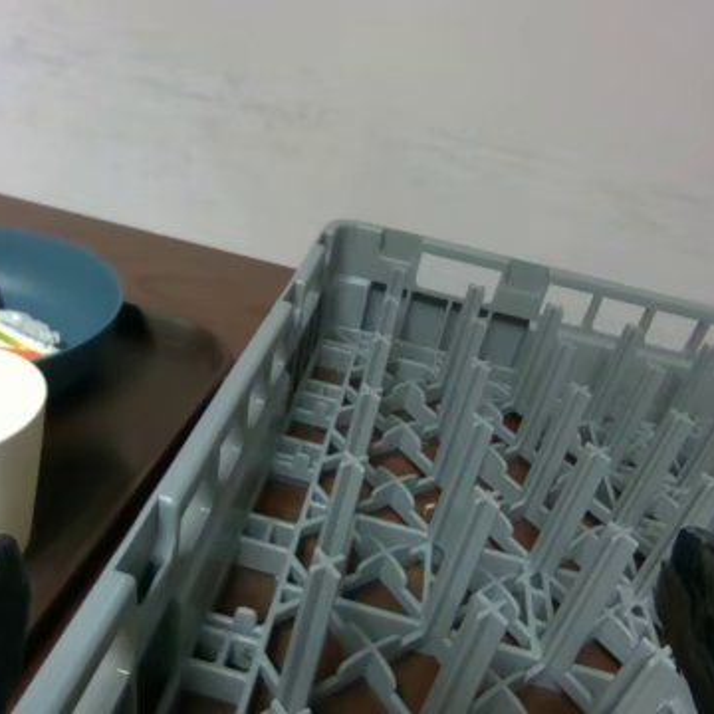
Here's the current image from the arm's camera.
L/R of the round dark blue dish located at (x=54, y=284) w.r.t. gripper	left
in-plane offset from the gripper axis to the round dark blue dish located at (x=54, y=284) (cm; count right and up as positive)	[-20.2, -7.5]
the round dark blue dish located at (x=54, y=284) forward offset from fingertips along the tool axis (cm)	36.6
